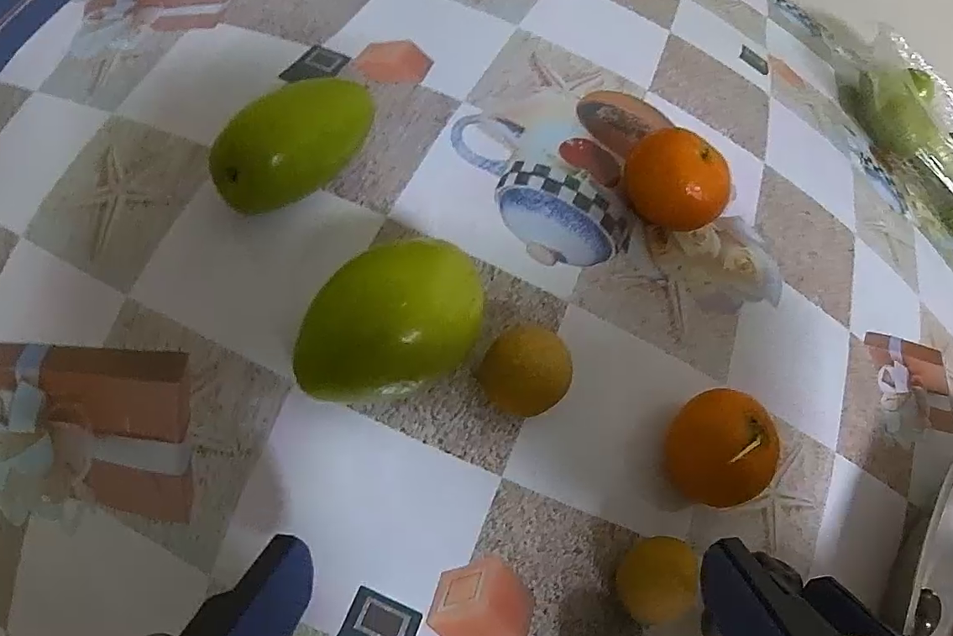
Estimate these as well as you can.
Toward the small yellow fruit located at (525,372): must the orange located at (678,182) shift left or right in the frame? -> left
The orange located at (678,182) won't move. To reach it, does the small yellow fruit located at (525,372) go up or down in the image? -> up
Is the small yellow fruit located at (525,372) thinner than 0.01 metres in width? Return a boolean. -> False
